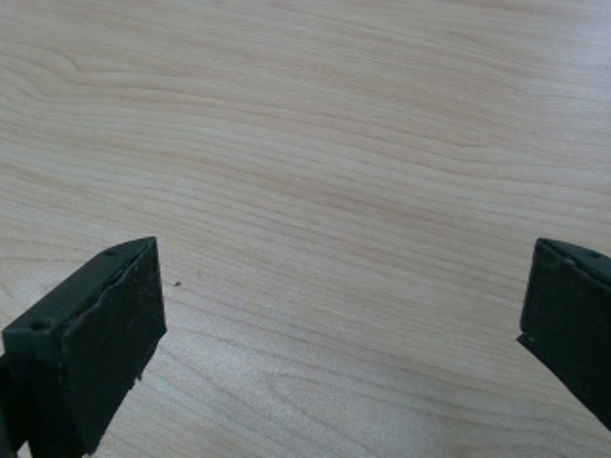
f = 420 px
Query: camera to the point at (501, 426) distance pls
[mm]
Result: Roughly 116mm.
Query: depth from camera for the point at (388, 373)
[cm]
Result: 12.6cm from the camera.
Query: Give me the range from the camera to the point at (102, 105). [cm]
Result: Approximately 21.1cm.
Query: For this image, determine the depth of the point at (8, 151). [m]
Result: Approximately 0.193m.
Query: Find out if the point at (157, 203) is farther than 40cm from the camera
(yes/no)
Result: No
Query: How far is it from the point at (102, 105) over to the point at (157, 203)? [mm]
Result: Approximately 79mm.
